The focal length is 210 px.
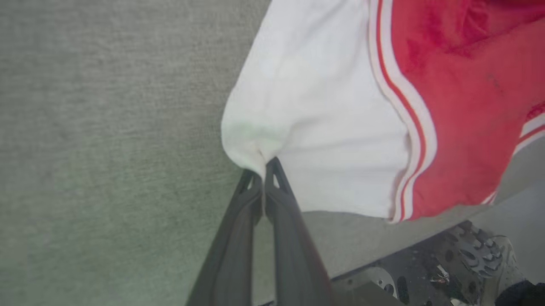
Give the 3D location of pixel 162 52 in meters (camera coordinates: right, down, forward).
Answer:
(-0.053, -0.046, 0.101)

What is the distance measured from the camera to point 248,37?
0.358ft

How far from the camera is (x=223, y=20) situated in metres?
0.11

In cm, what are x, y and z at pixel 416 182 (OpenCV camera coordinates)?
(11.0, 2.8, 15.4)

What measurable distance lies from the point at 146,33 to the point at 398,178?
182 mm

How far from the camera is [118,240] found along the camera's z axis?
10.1 centimetres

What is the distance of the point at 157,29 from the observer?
0.10 metres

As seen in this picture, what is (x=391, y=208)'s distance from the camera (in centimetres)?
15.3

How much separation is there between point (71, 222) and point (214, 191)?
0.224 feet

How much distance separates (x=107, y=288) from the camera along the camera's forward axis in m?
0.10

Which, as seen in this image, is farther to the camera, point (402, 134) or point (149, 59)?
point (402, 134)

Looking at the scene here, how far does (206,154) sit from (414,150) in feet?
0.47

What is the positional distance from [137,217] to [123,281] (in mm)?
36

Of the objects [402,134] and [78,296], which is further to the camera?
[402,134]

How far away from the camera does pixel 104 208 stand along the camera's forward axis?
9.8cm

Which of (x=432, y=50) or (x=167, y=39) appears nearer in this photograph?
(x=167, y=39)

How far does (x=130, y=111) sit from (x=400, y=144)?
16.8cm

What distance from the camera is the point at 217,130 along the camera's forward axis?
4.27 inches

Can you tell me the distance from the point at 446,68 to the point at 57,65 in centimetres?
23.4

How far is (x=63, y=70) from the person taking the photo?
0.09 metres

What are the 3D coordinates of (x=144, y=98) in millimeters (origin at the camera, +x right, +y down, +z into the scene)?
(-61, -23, 100)
